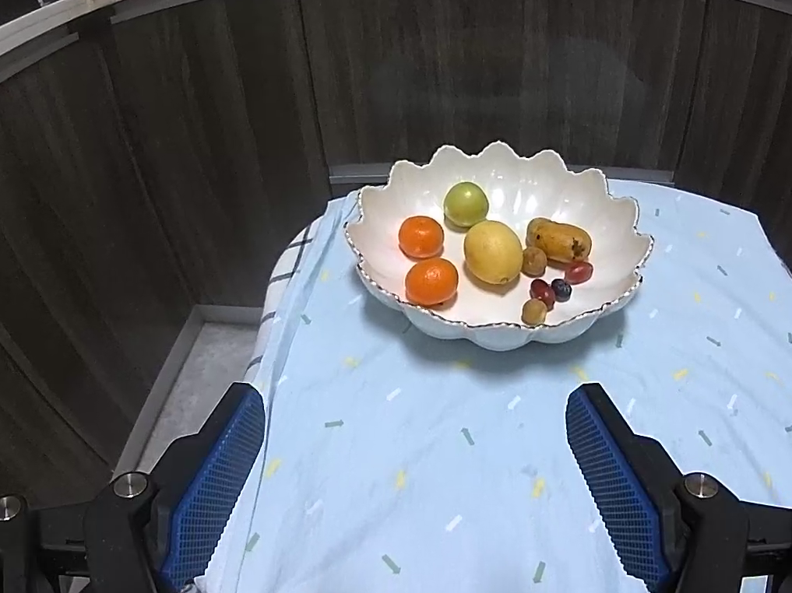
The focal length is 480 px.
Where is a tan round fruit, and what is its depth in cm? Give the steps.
Pixel: (491, 245)
Edges: (493, 221), (493, 284)
Size in the image = 284 - 221 = 63 px
Actual size ≈ 5.8 cm
Distance from the camera = focal length * actual size / size in the image = 480 * 5.8 / 63 = 44.2 cm
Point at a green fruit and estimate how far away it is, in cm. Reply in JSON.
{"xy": [466, 203], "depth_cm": 49.7}
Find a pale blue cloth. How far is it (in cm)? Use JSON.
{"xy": [413, 569], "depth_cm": 26.2}
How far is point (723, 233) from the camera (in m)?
0.49
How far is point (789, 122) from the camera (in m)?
0.60
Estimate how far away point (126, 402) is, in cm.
76.5
